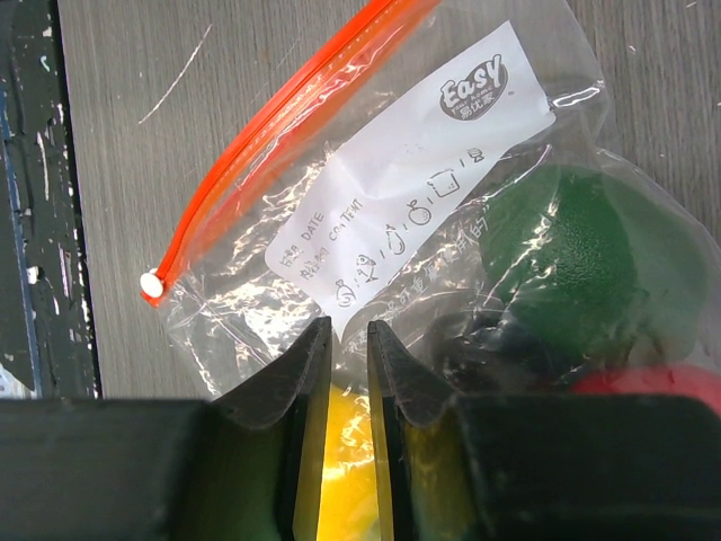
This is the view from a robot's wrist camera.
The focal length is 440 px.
Left or right: which way must the jaws travel to line up with the white label @ column 391, row 185?
right
Given the gripper's current pointing direction, how far ahead of the fingertips is the white label @ column 391, row 185, in centimeters? No need to be exact.
6
